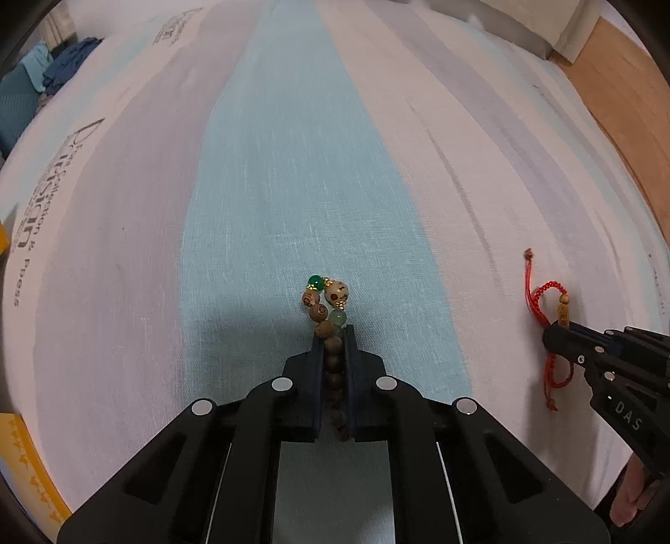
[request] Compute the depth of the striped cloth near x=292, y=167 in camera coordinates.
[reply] About 16.1 cm.
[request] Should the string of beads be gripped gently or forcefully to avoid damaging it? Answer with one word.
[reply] Gently
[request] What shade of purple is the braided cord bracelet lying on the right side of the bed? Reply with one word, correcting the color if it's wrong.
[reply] Red
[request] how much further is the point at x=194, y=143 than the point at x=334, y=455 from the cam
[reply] About 6.6 cm.
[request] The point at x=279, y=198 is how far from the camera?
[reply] About 14.9 cm.
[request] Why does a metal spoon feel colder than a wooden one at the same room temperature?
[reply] Metal conducts heat away from your hand faster than wood does.
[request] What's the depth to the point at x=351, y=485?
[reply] About 9.3 cm.
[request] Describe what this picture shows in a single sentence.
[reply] A black gripper holds a beaded bracelet over a pastel striped cloth, while another black gripper on the right reaches a knotted cord bracelet.
